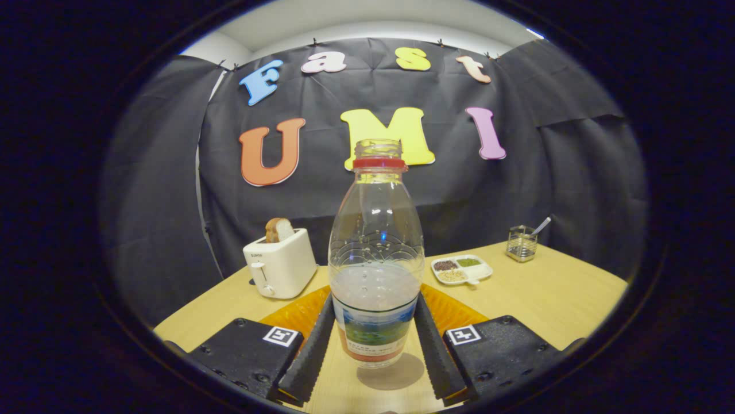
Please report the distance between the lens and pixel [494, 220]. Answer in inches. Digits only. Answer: 27.9
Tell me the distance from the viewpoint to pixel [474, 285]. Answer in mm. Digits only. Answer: 378
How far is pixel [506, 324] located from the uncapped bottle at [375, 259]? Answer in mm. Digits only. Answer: 85
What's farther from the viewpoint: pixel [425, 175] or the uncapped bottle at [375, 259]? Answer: pixel [425, 175]
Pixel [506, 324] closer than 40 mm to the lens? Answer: No
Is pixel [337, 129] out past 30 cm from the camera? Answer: Yes
